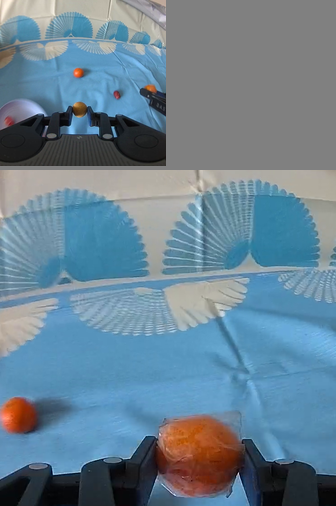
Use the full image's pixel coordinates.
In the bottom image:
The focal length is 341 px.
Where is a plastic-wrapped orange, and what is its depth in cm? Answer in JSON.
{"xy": [200, 454], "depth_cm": 12.3}
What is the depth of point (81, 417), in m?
0.315
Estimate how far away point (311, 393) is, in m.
0.320
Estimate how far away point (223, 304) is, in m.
0.464
